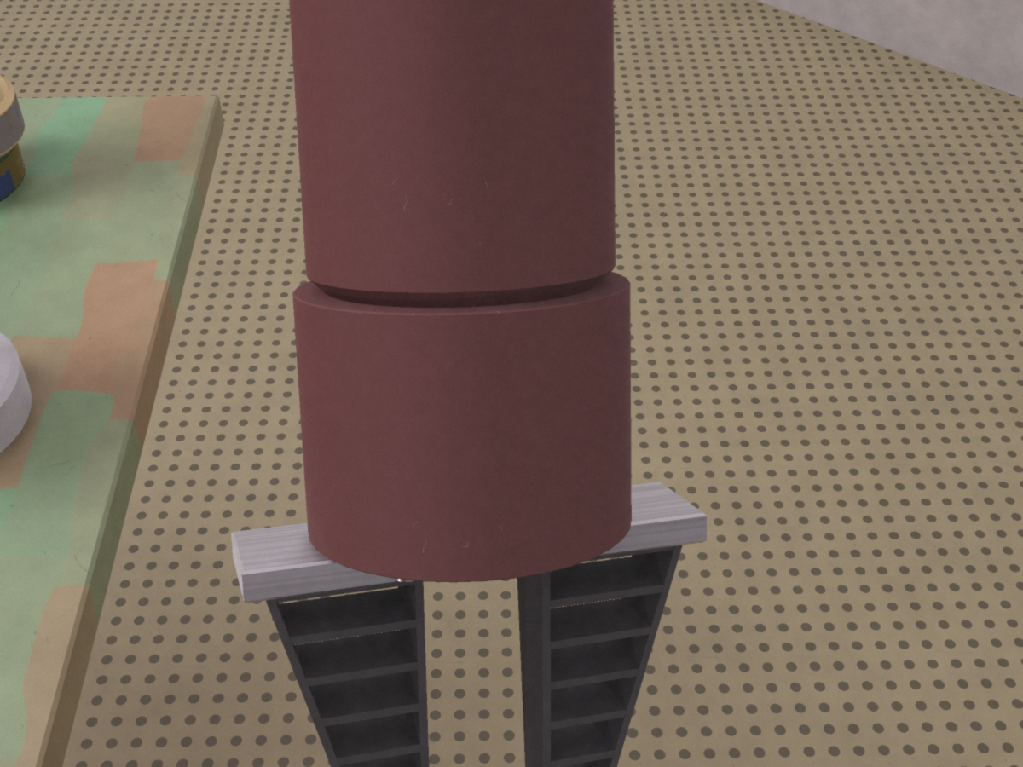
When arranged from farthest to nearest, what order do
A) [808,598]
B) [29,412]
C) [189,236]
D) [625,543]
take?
1. [808,598]
2. [189,236]
3. [29,412]
4. [625,543]

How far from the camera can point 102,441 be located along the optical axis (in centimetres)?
74.5

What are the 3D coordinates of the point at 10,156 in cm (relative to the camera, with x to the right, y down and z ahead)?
(-35.0, -15.9, 90.5)

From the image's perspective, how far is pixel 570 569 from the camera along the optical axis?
10.37 inches

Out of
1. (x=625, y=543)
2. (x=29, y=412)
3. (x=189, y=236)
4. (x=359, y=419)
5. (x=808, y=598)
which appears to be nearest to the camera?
(x=359, y=419)

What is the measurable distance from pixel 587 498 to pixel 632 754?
1.376 m

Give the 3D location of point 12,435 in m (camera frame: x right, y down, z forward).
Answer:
(-0.285, 0.030, 0.739)

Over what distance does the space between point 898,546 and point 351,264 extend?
1.653 metres

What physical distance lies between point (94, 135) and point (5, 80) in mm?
87

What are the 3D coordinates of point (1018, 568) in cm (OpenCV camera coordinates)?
(67.7, 24.6, 172.9)

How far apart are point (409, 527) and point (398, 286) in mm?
41

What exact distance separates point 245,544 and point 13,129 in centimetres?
74.2

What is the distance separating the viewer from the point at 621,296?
22.7cm

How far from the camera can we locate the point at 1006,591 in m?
1.701

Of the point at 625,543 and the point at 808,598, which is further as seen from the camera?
the point at 808,598

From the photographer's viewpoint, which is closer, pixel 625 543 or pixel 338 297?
pixel 338 297

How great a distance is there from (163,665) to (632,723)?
58.8 centimetres

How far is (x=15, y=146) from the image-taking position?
0.913 m

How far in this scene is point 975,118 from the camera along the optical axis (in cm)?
252.5

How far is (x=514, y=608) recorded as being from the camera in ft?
5.519

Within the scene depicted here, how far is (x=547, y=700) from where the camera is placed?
25.4cm

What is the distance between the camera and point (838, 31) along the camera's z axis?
9.095ft
